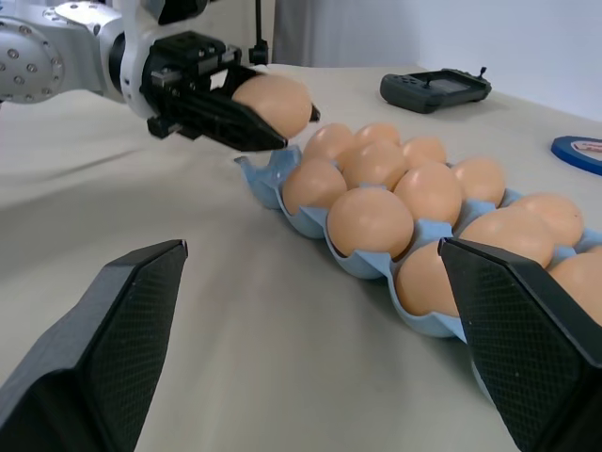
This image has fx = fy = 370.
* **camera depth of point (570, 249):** 19 cm
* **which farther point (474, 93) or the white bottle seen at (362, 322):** No white bottle visible
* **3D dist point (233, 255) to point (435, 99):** 43 cm
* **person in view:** No
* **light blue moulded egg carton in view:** Yes
